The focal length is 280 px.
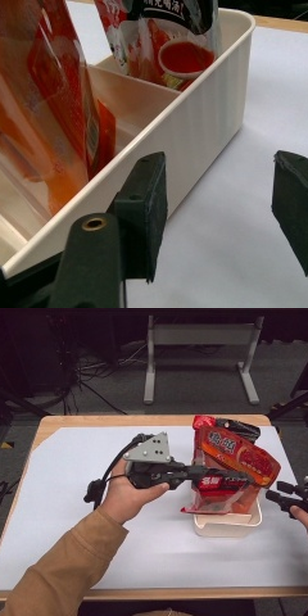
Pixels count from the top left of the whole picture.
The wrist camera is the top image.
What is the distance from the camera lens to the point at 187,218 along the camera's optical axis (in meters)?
0.194

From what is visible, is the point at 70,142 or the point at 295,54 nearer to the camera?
the point at 70,142

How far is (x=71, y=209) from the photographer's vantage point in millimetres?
89

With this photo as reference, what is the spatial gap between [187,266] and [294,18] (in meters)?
1.964

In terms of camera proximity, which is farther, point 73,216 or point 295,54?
point 295,54

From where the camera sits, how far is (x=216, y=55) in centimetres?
16.0

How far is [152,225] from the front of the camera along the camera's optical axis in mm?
73

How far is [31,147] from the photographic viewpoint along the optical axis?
10.2 cm

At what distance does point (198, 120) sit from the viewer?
0.163 meters

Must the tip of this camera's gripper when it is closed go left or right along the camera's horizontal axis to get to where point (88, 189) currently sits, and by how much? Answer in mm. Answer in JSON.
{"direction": "left", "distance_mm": 48}

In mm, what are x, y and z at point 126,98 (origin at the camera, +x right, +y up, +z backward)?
(-22, 47, -244)

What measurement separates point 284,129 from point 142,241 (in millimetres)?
202

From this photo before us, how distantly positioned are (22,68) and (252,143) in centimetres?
18.8

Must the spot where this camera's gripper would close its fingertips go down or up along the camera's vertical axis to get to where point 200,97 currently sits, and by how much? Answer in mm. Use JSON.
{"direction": "up", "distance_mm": 38}

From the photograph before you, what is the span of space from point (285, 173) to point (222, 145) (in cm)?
13.3

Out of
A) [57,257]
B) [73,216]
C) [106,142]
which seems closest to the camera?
[57,257]

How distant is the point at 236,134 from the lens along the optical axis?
0.783 ft

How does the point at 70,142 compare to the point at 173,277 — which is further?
the point at 173,277

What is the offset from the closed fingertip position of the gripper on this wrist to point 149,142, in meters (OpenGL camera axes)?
(-0.028, 0.012, -0.017)

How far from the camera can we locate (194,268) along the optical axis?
17.1 centimetres

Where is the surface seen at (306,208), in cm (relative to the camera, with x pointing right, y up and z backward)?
(4.2, -1.5, -7.2)

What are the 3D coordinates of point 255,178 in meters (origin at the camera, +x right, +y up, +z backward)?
(0.078, -0.019, -0.203)

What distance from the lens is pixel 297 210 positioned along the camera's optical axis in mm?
78

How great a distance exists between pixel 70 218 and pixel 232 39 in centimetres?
18.2

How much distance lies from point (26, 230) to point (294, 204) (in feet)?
0.640

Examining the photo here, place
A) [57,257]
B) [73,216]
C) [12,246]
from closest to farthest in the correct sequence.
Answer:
1. [57,257]
2. [73,216]
3. [12,246]

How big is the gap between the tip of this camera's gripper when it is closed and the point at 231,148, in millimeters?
126
